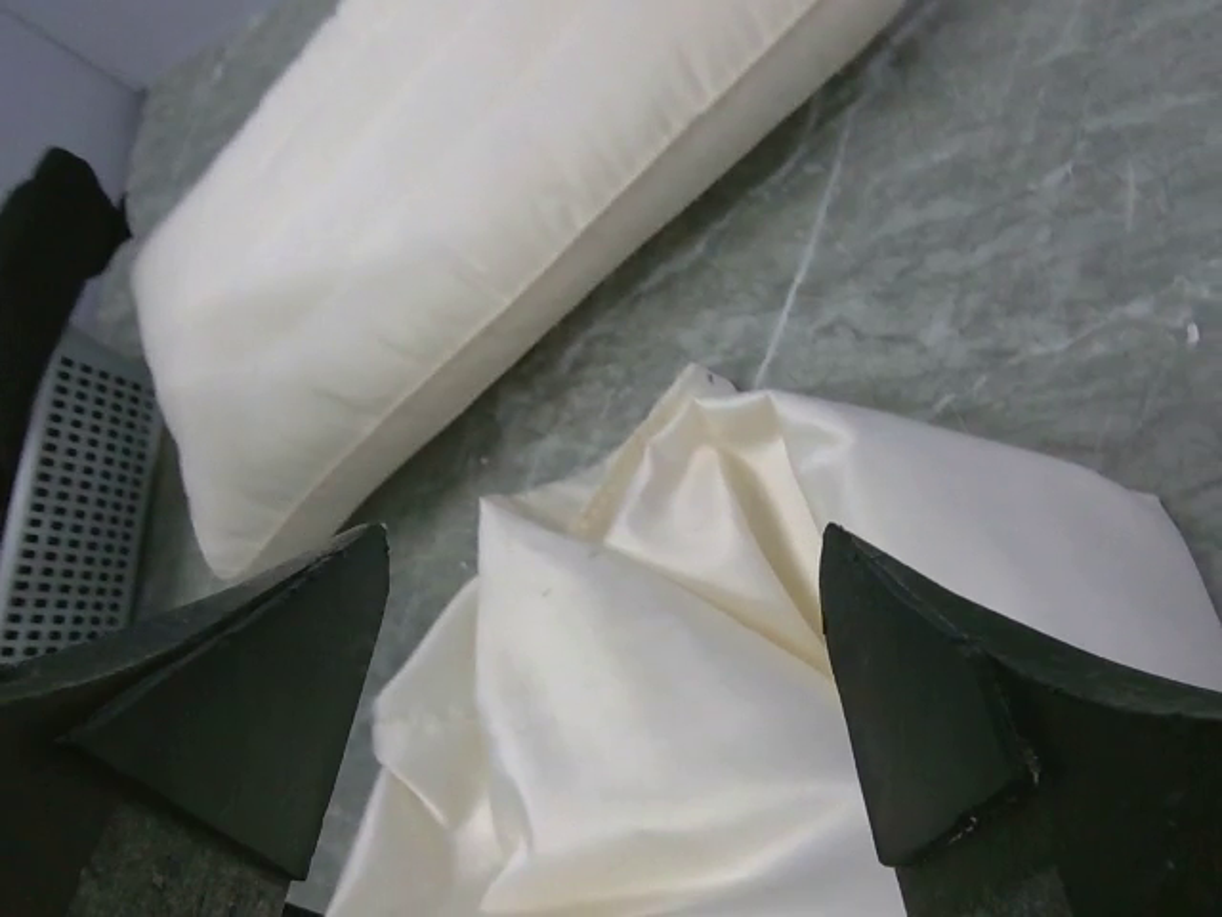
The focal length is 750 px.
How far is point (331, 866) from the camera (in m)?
0.42
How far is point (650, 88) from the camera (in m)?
0.32
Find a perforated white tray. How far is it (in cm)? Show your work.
Pixel: (75, 497)
Endpoints: (14, 491), (144, 511)
Apparent size = √((144 − 14)² + (511 − 491)²) = 132 px
Actual size ≈ 9.5 cm
Distance = focal length × actual size ÷ apparent size = 750 × 9.5 ÷ 132 = 54.0 cm
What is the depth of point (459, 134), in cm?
37.3
